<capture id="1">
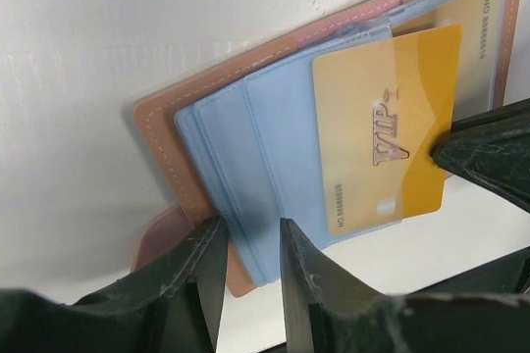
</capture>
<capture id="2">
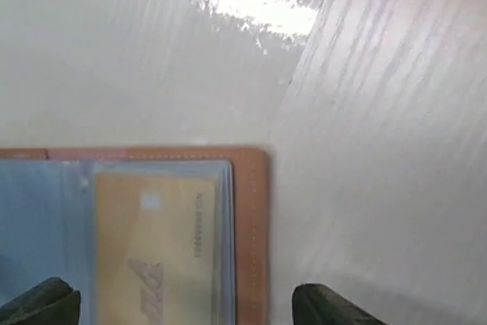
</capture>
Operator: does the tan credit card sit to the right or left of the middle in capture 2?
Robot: Left.
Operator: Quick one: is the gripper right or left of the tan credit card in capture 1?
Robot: Left.
